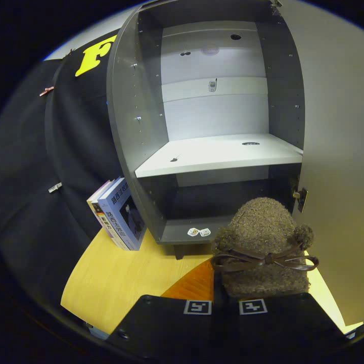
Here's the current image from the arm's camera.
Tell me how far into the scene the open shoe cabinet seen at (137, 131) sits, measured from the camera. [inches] 12.9 inches
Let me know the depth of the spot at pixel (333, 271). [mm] 150 millimeters
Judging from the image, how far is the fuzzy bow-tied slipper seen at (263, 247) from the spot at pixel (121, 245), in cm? 55.5 centimeters
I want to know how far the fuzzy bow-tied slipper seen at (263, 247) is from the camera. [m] 0.098 meters
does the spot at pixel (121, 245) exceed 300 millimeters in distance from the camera Yes
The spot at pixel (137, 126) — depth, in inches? 12.7 inches
